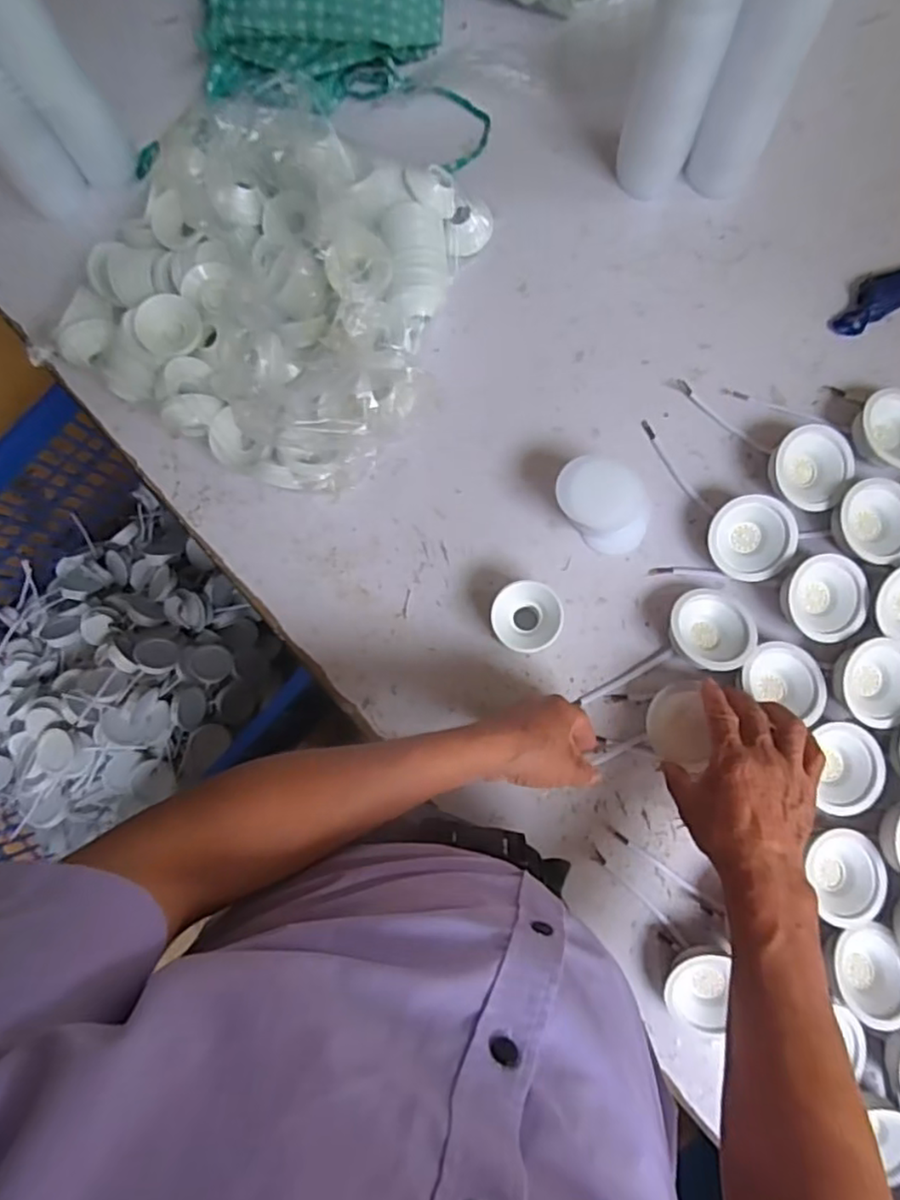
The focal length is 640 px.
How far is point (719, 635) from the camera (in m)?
0.533
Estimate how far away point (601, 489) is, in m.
0.527
